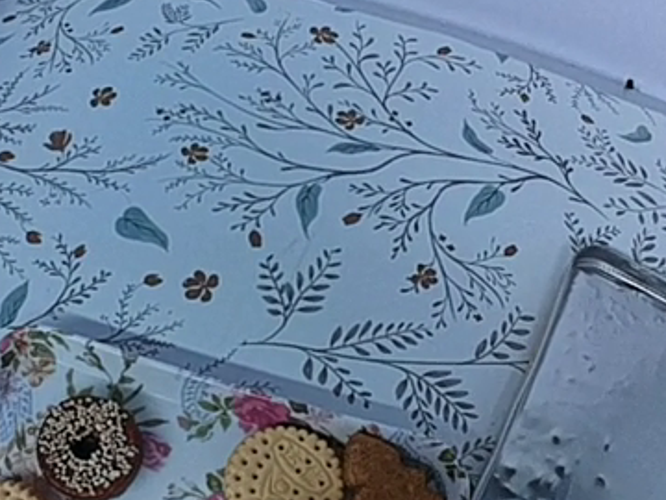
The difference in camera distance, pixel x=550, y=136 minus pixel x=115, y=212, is 2.3 inches.
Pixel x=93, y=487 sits 8.7 inches from the camera.
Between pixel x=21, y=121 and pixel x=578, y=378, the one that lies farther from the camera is pixel x=21, y=121.
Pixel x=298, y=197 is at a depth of 12.8 inches.
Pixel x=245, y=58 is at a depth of 14.8 inches.
